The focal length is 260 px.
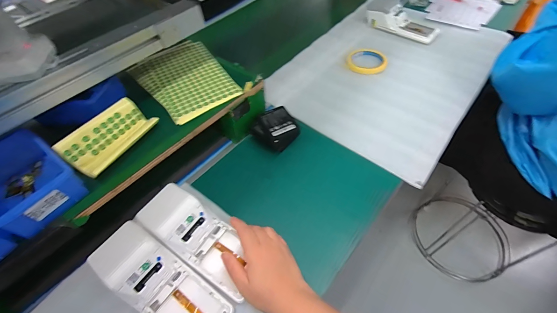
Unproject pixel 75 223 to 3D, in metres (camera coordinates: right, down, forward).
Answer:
(-0.273, 0.090, 0.356)

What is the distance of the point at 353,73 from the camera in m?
0.670

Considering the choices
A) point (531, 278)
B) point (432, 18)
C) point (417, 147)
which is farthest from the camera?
point (531, 278)

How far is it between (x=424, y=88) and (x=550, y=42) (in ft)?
0.701

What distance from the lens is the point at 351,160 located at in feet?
1.744

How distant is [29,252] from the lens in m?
0.333

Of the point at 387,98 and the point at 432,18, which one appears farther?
the point at 432,18

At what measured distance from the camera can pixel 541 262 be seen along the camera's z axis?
987mm

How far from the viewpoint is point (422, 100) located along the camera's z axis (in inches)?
24.03

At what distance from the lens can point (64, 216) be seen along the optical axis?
355mm

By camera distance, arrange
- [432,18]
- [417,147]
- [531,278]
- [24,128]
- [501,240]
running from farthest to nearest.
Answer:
[501,240]
[531,278]
[432,18]
[417,147]
[24,128]

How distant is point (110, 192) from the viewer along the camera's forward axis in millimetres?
376

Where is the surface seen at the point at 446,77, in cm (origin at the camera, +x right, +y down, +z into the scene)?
(40.0, -18.7, 62.9)

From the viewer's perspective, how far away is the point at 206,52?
57.3 centimetres

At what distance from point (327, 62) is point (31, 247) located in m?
0.664

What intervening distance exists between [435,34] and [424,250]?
82.0 cm

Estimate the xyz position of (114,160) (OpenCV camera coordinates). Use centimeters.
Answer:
(-24.4, 0.6, 39.4)

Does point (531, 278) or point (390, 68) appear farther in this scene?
point (531, 278)

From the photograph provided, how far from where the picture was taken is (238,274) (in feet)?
1.144

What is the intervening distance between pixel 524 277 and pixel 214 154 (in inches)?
47.88

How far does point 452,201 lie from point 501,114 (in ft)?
2.052

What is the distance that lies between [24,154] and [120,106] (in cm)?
14.8
